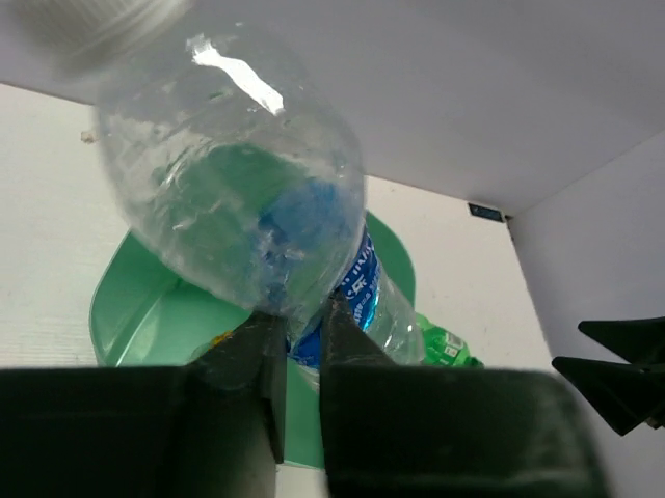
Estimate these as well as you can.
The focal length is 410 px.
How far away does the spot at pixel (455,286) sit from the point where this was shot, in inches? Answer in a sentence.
The estimated depth of the spot at pixel (455,286) from the camera is 29.6in.
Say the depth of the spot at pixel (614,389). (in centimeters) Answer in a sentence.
The estimated depth of the spot at pixel (614,389) from the camera is 36.0cm.
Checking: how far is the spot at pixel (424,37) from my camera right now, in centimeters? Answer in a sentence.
The spot at pixel (424,37) is at a depth of 51.9cm.
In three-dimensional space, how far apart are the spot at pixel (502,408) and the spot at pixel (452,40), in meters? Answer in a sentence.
The distance separating the spot at pixel (502,408) and the spot at pixel (452,40) is roughly 0.593m.
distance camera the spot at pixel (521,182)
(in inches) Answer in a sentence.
The camera sees the spot at pixel (521,182) at a depth of 33.0in.
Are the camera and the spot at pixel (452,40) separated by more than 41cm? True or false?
true
